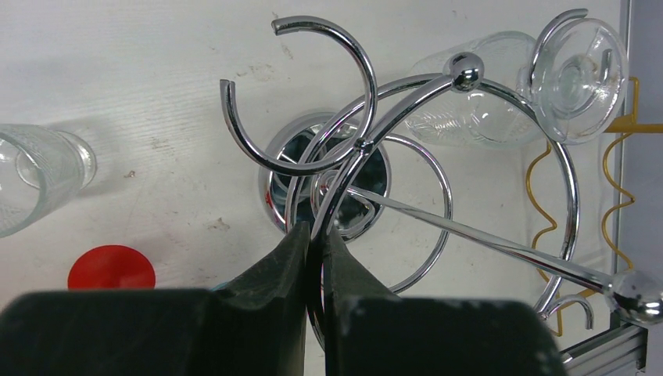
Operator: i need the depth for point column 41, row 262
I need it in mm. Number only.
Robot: 307
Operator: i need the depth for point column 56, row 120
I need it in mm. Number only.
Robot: 291
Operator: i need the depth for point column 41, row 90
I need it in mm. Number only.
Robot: 284
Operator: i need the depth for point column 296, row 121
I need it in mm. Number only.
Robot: 356
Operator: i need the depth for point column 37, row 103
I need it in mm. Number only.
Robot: 285
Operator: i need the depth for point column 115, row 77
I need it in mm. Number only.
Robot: 298
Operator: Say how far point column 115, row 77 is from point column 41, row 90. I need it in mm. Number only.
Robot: 58
